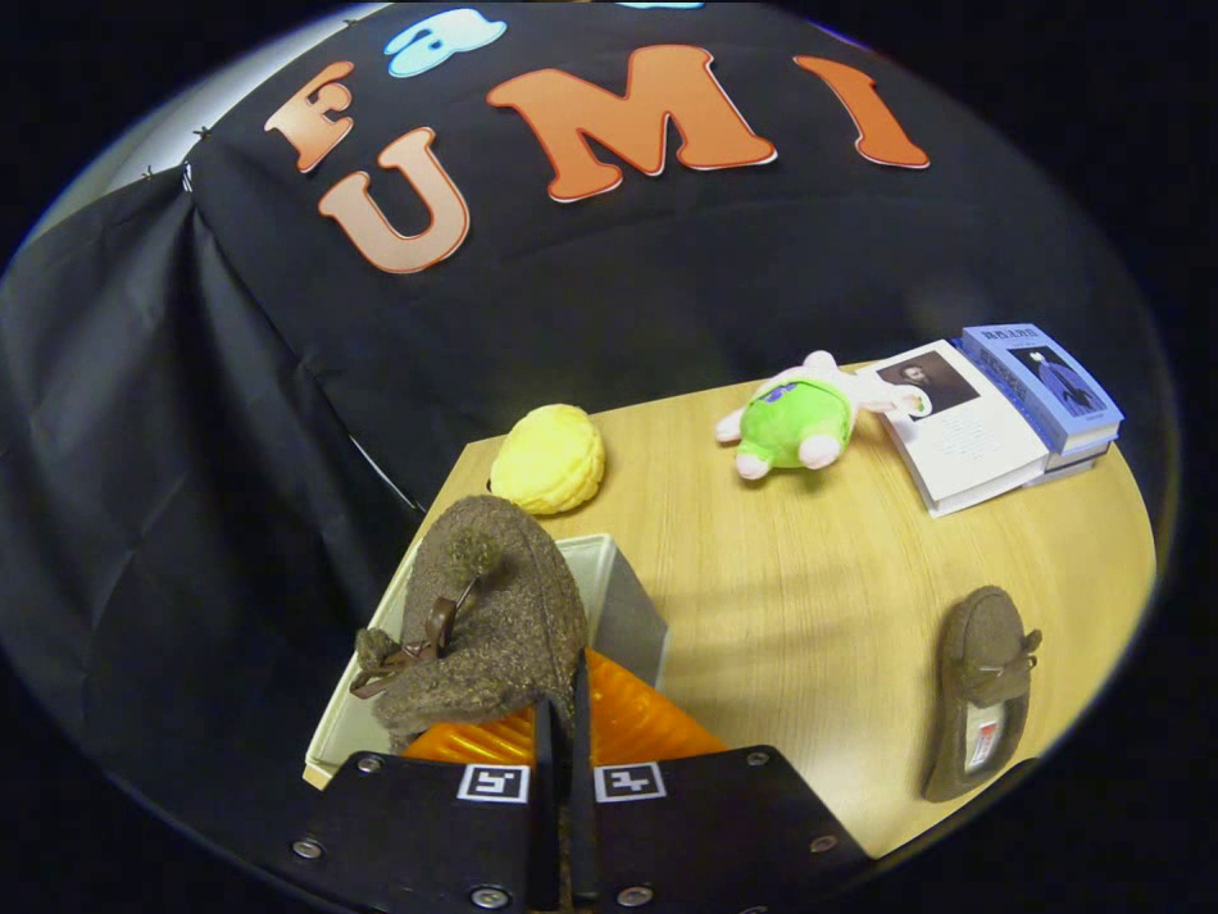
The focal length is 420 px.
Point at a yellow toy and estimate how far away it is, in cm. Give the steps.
Location: (549, 458)
Edge pixels: (507, 437), (600, 484)
Apparent size = sqrt((600 - 507)^2 + (484 - 437)^2) = 104 px
Real size ≈ 14.0 cm
Depth = focal length * real size / apparent size = 420 * 14.0 / 104 = 56.5 cm
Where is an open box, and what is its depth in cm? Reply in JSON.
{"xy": [617, 583], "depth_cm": 25.8}
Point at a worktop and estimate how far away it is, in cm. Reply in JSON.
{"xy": [860, 577], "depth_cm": 31.3}
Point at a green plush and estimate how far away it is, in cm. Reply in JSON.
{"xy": [796, 421], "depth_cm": 36.8}
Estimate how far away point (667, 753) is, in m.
0.07
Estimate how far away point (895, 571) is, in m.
0.29
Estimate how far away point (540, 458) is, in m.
0.52
